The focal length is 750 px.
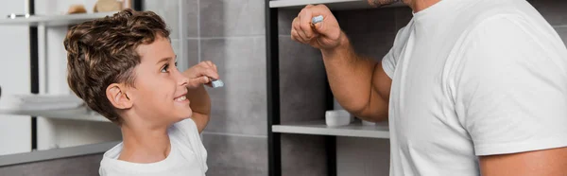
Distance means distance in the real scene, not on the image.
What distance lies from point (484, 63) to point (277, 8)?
118 cm

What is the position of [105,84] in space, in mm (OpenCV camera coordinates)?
(-357, -7, 1493)

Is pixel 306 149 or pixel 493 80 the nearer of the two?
pixel 493 80

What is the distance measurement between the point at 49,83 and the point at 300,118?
750 mm

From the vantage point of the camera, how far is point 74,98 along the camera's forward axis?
2145 mm

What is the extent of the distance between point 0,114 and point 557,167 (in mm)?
1424

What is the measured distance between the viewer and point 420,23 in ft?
4.29

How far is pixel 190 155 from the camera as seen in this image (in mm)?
1591

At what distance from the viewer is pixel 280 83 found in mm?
2234

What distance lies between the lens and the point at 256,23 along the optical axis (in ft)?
7.40

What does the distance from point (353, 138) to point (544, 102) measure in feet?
4.65

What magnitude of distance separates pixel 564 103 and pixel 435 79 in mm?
206

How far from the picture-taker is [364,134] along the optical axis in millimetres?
2020

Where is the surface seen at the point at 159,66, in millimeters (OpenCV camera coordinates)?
(-251, -43, 1508)

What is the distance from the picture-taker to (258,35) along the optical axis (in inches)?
88.7

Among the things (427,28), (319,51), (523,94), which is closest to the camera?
(523,94)

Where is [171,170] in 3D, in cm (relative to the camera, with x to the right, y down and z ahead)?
(-23, 17, 152)

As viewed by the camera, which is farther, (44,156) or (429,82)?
(44,156)

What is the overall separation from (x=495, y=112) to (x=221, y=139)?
143 cm

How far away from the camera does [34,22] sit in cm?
200

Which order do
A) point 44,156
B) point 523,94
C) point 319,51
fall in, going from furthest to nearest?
point 319,51 → point 44,156 → point 523,94

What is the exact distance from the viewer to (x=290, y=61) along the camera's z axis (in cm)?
227

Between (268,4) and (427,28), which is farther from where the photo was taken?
(268,4)
